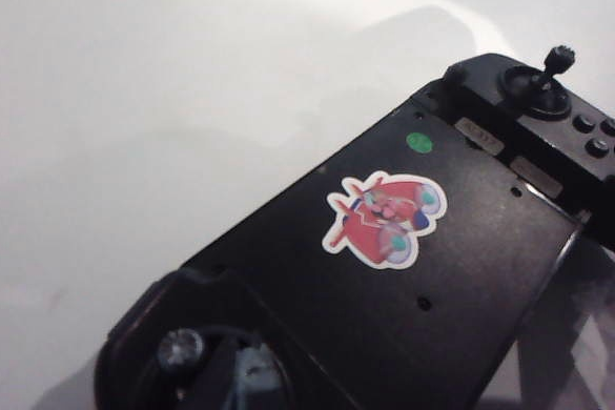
- What lateral offset separates the red-white sticker from the gripper's fingertips? I need it in mm. Answer in JSON. Use signs: + is left.
- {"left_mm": -41}
- What lateral correction lines the TCP up with the controller? I need it in mm. Answer in JSON. Positive means left.
- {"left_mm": -36}
- Report the distance the red-white sticker lies ahead of the fingertips along the gripper's heading. I need it in mm. Answer in JSON.
- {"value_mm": 66}
- How far forward of the tool tip is the controller, along the tool axis? I need it in mm. Answer in JSON.
- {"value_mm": 41}
